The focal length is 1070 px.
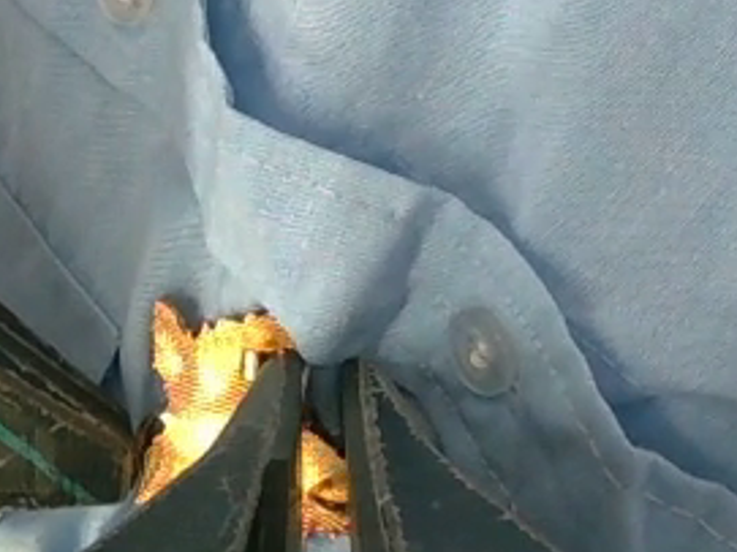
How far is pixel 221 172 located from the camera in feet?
0.49

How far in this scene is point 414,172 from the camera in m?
0.14

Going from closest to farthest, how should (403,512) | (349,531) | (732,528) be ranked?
(403,512), (732,528), (349,531)

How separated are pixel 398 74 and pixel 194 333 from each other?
0.170ft

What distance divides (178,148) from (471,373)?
0.195 ft

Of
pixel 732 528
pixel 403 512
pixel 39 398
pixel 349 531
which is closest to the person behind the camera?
pixel 403 512

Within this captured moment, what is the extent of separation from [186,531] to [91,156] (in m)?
0.10

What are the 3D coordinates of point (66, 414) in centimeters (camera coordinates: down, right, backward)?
(2.1, -4.6, -16.0)

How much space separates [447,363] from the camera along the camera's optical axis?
0.439ft

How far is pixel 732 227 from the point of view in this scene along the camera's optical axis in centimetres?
11.4

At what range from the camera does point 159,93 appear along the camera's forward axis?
0.531ft

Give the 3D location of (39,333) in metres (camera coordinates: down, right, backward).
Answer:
(0.010, -0.057, -0.182)

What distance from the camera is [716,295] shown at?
0.12 meters

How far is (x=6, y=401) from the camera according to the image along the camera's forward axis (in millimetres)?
156

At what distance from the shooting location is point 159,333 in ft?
0.54

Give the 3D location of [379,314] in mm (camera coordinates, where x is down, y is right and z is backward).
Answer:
(5, 1, -138)

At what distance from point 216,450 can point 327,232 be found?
0.04m

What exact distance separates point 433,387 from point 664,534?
0.03 metres

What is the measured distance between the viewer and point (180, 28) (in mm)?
158

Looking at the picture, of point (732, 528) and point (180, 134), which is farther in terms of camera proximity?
point (180, 134)

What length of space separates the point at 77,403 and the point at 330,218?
0.176 ft

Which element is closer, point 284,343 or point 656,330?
point 656,330

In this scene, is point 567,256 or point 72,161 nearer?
point 567,256
